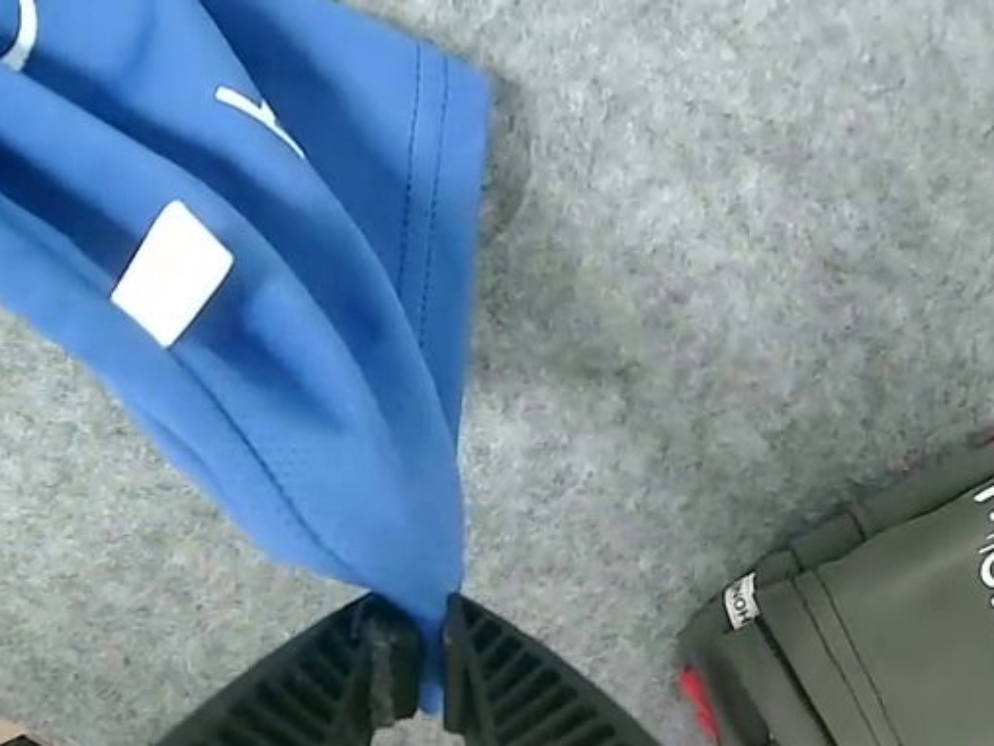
Q1. Is the breadth of the white tag located at (179, 265) smaller than 4 cm? Yes or no?
A1. Yes

